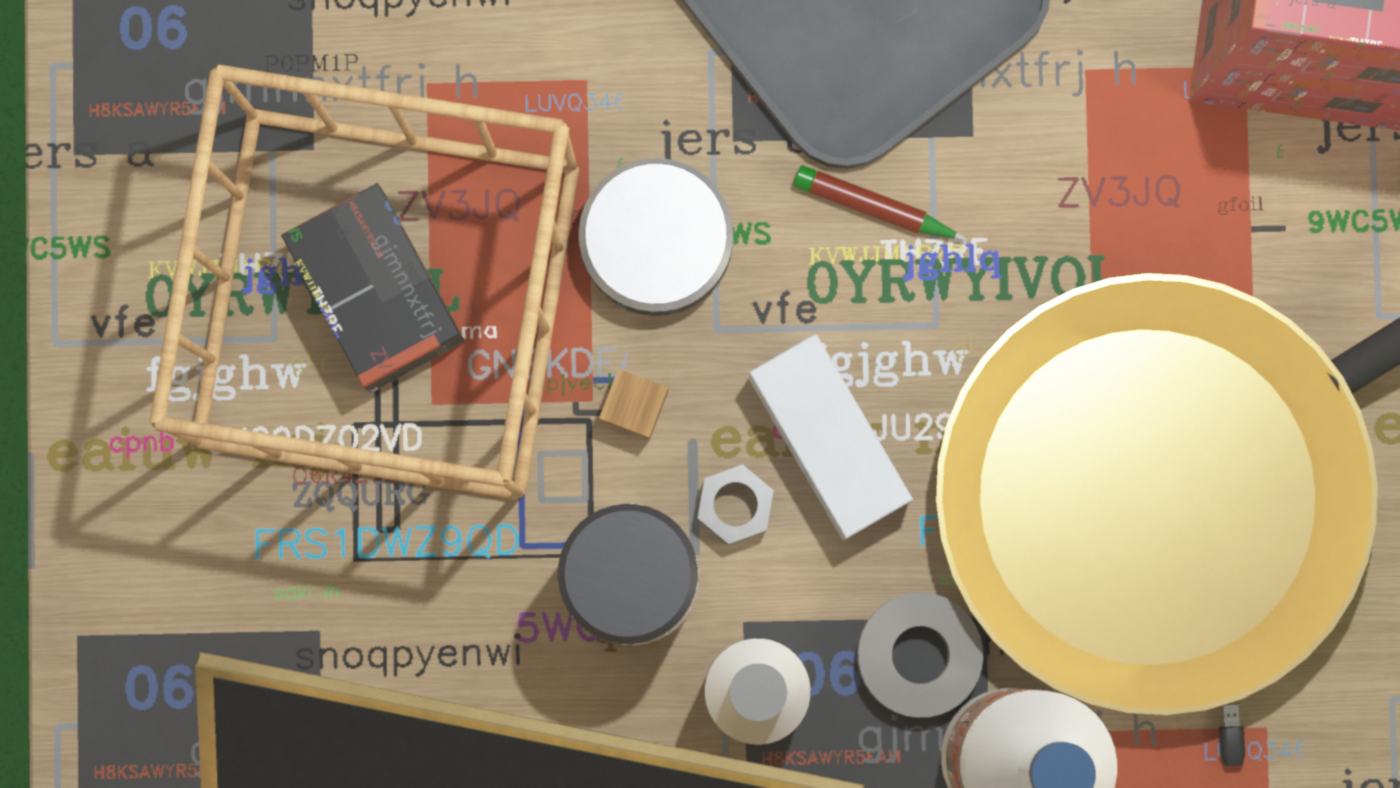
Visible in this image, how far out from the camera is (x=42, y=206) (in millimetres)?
1995

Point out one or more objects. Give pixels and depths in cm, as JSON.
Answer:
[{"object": "bottle", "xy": [757, 691], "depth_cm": 185.7}]

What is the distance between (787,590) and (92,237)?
17.15 inches

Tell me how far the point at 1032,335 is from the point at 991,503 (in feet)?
0.320

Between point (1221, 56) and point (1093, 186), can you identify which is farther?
point (1093, 186)

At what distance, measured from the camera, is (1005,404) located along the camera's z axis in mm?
1979

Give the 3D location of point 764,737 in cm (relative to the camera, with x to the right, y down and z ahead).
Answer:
(3.4, 18.2, 188.6)

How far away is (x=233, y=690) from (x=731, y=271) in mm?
386

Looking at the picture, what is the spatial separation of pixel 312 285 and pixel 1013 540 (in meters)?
0.411

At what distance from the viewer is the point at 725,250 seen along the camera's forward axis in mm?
1958

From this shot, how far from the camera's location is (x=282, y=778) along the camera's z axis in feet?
6.131

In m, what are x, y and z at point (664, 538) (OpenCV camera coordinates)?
(-0.019, 0.076, 1.870)

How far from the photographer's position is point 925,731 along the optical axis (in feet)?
6.470

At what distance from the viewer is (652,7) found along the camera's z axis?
6.571ft

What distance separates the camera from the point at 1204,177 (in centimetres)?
199.5

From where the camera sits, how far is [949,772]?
1.912 meters

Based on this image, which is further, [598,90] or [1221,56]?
[598,90]
